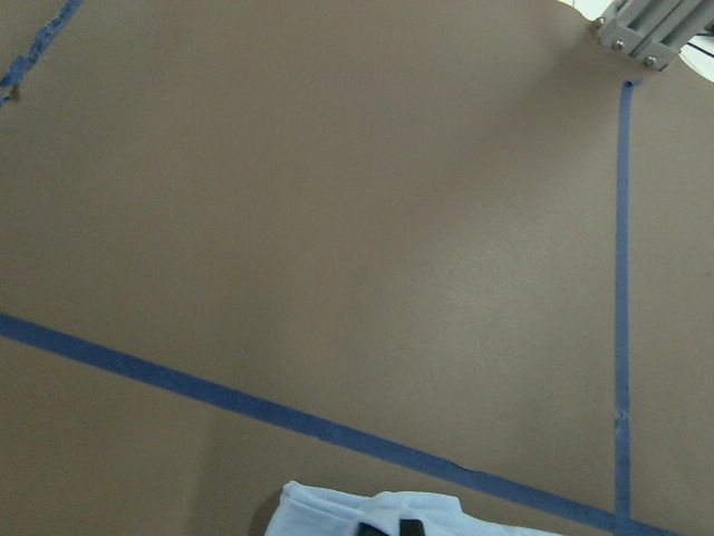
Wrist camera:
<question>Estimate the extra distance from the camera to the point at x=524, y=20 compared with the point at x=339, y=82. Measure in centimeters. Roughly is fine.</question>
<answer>~8 cm</answer>
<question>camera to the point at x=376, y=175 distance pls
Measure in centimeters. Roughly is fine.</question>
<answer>~33 cm</answer>
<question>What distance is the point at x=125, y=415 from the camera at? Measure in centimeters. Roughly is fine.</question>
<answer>~24 cm</answer>
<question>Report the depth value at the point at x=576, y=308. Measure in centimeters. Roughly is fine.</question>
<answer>~33 cm</answer>
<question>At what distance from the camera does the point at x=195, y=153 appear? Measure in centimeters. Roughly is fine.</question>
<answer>~31 cm</answer>
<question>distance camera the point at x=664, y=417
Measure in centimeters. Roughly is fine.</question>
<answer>~32 cm</answer>
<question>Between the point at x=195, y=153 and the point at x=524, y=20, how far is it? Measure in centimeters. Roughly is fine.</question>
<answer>~30 cm</answer>
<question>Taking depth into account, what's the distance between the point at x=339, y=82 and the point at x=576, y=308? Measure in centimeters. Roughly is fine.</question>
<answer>~22 cm</answer>
